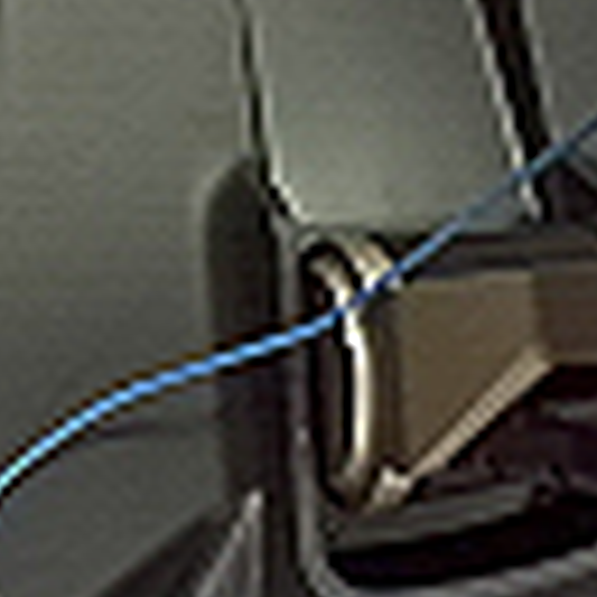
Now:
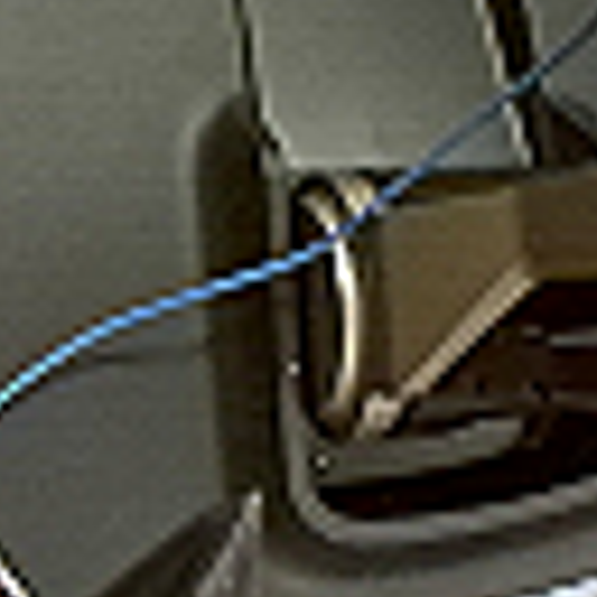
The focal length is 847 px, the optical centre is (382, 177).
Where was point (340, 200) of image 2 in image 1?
[350, 265]
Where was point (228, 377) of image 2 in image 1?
[237, 449]
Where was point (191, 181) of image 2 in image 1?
[200, 248]
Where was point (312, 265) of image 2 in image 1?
[320, 340]
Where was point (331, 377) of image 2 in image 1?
[342, 449]
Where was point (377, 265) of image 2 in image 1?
[389, 342]
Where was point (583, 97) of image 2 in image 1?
[593, 153]
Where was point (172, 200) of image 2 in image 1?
[181, 267]
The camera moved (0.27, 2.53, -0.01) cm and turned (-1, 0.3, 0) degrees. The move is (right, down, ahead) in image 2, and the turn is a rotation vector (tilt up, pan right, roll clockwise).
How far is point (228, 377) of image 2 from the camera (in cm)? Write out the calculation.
Match in image 1: (237, 449)
Lens distortion: small
With the camera's turn undone = (237, 449) rotated by (1, -0.3, 0) degrees = (233, 433)
Shift in y = 433 - 377 = 56 px
Pixels from centre = 433 - 177 = 256 px
Depth = (focal length * move down - pixels from centre * move ahead) / shift = (847 * 2.53 - 256 * (-0.01)) / 56 = (2142.91 - (-2.56)) / 56 = 2145.47 / 56 = 38.3 cm
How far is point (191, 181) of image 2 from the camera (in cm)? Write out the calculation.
Match in image 1: (200, 248)
Lens distortion: small
With the camera's turn undone = (200, 248) rotated by (1, -0.3, 0) degrees = (196, 233)
Shift in y = 233 - 181 = 52 px
Pixels from centre = 233 - 177 = 56 px
Depth = (focal length * move down - pixels from centre * move ahead) / shift = (847 * 2.53 - 56 * (-0.01)) / 52 = (2142.91 - (-0.56)) / 52 = 2143.47 / 52 = 41.2 cm
